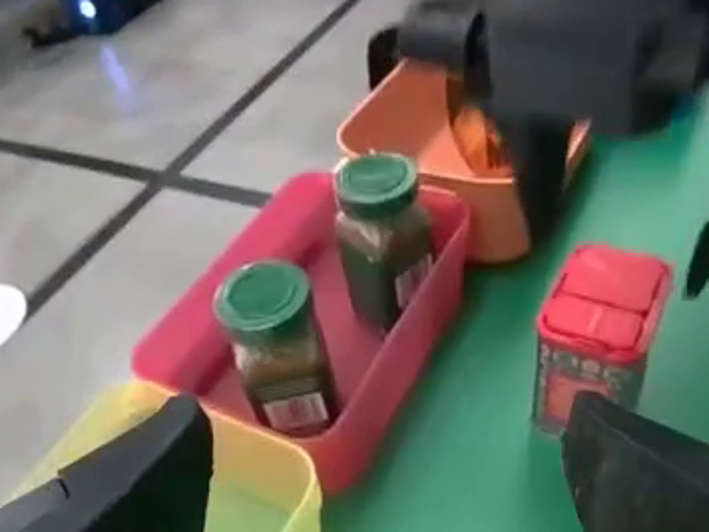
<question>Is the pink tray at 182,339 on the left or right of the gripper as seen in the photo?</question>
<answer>Looks like left.</answer>
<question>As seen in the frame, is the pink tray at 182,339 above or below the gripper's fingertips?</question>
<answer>The pink tray at 182,339 appears above the gripper's fingertips in the frame.</answer>
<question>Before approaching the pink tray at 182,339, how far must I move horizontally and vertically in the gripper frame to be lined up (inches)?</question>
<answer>You'd move 3.7 inches to the left and 3.4 inches down.</answer>
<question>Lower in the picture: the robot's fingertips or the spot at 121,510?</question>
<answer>The spot at 121,510 is lower in the picture.</answer>
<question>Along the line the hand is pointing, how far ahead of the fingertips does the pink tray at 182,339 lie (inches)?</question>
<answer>Approximately 9.8 inches.</answer>
